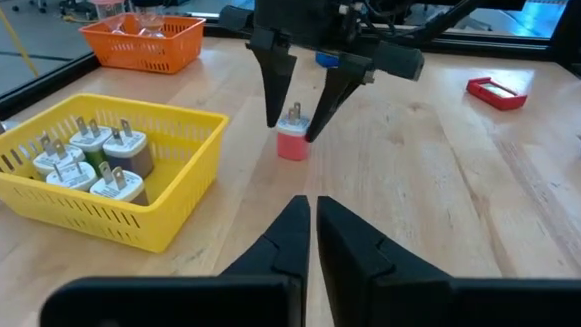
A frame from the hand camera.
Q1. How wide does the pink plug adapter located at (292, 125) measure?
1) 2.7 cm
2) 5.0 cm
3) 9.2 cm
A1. 1

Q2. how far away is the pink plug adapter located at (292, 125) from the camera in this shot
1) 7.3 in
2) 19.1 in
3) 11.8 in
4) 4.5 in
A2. 3

